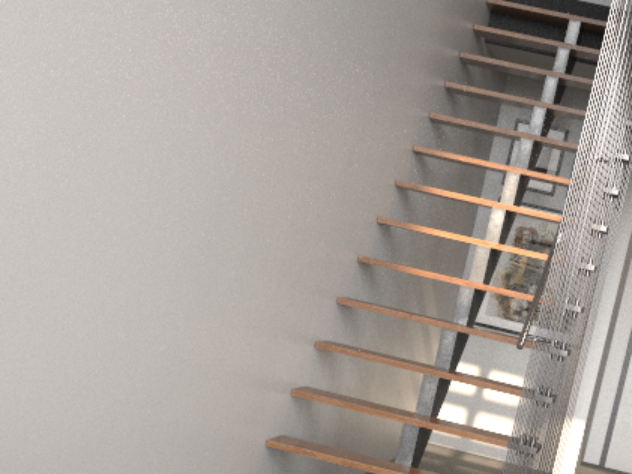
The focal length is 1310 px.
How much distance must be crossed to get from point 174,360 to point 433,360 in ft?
17.0

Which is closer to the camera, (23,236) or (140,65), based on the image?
(23,236)

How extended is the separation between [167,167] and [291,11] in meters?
1.11

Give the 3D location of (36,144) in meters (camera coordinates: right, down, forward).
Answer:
(-0.69, -0.22, 3.48)

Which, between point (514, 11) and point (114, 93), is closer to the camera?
point (114, 93)

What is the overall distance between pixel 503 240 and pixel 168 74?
3.50 meters

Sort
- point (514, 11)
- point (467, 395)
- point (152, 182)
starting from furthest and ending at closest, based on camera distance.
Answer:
point (467, 395), point (514, 11), point (152, 182)

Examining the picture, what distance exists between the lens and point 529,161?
7.60 meters

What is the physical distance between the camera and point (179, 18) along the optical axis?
4.16m

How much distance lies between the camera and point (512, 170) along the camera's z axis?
24.2ft

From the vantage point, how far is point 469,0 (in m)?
8.17

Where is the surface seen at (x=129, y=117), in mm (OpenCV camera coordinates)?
(-523, -330, 3960)

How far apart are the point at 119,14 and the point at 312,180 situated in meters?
2.13

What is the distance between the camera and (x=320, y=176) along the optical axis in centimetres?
591

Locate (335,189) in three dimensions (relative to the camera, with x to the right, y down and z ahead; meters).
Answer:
(0.09, -0.21, 6.18)

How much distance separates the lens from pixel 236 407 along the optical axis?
213 inches

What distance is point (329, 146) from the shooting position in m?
5.95

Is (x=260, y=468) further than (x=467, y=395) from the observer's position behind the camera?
No

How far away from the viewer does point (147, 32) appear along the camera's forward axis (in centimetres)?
397

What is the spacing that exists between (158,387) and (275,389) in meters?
1.40

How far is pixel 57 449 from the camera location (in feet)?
12.8

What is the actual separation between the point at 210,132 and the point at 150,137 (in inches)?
18.8

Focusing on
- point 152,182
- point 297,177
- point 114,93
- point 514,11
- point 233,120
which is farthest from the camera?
point 514,11
